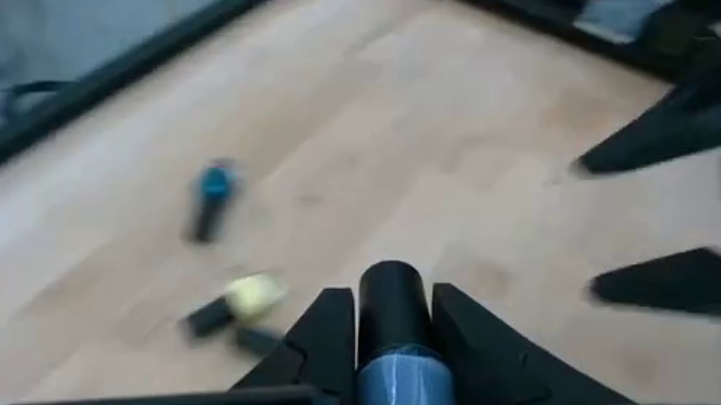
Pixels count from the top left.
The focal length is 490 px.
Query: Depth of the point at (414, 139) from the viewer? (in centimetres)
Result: 39.8 centimetres.
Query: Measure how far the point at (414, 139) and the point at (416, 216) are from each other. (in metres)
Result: 0.078 metres.
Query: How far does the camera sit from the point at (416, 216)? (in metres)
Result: 0.349 metres.
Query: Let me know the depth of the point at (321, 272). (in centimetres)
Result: 31.7 centimetres.
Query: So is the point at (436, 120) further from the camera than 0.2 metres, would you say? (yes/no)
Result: Yes.
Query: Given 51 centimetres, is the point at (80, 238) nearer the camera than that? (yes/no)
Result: Yes.
